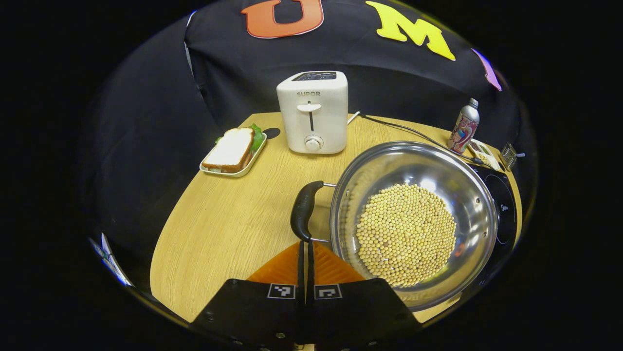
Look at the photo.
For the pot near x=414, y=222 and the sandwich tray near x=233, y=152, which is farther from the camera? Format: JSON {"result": "sandwich tray"}
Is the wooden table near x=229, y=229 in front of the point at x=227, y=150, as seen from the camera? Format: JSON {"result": true}
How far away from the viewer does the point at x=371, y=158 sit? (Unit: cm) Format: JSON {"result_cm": 19.8}
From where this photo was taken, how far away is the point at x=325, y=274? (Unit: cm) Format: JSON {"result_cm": 8.6}
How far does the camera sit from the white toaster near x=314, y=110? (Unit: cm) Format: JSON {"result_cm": 22.1}
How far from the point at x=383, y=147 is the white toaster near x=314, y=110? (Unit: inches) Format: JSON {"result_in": 4.8}
